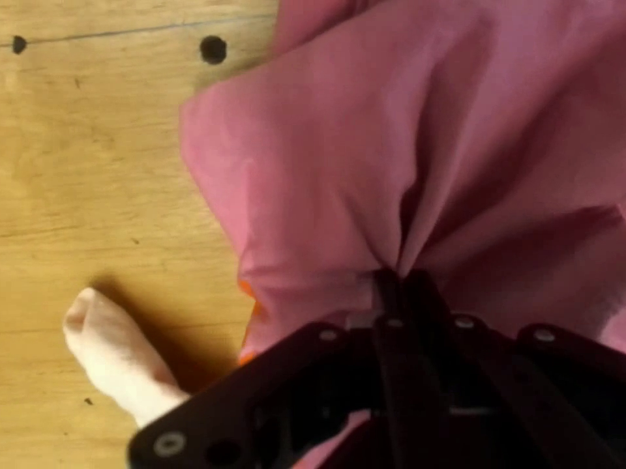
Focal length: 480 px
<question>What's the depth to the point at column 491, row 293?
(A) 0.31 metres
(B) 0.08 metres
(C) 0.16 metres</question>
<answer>C</answer>
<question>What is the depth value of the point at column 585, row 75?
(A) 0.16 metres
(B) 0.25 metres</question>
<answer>A</answer>
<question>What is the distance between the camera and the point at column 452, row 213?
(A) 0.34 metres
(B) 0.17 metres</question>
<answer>B</answer>
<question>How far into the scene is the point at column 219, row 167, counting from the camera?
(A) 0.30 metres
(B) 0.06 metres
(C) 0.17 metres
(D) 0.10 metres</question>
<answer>C</answer>
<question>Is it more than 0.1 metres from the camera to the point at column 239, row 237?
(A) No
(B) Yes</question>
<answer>B</answer>
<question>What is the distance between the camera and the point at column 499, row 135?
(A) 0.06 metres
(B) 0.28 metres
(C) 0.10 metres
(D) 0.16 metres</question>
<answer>D</answer>
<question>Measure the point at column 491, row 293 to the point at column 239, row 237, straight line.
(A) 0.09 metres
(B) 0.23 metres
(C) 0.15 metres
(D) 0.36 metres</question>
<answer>A</answer>
